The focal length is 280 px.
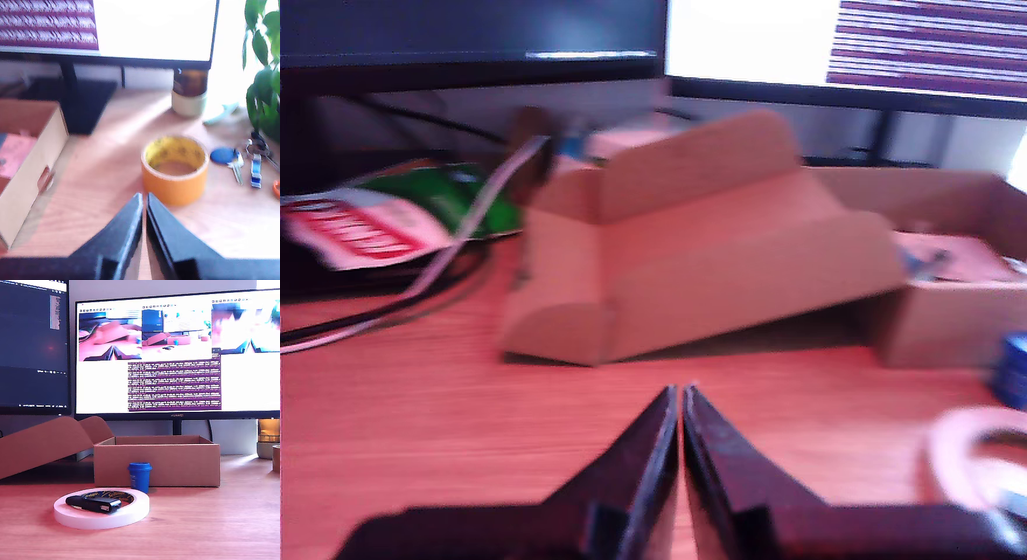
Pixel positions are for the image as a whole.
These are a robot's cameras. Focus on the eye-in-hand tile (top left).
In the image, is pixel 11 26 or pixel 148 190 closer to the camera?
pixel 148 190

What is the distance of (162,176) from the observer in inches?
13.34

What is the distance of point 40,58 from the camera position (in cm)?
46.2

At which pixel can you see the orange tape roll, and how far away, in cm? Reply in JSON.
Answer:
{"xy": [175, 168], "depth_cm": 41.4}

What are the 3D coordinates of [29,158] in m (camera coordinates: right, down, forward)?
(-0.138, 0.024, 0.350)

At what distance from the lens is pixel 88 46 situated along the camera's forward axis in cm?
43.4

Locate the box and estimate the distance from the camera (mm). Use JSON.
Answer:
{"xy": [18, 197], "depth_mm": 334}

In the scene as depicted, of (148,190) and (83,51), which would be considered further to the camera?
(83,51)

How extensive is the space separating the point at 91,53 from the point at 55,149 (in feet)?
0.53

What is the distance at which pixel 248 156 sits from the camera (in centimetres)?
43.1

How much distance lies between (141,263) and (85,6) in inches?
13.71

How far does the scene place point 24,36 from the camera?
445mm

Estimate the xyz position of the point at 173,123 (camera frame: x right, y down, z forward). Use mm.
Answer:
(61, -29, 509)

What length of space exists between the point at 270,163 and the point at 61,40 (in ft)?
1.21

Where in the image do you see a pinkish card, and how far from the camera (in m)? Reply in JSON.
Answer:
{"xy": [8, 155], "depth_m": 0.452}

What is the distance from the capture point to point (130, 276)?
95 mm

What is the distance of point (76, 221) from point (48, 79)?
15.95 inches

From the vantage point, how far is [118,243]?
85 millimetres

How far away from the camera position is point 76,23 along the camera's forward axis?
41.7 cm
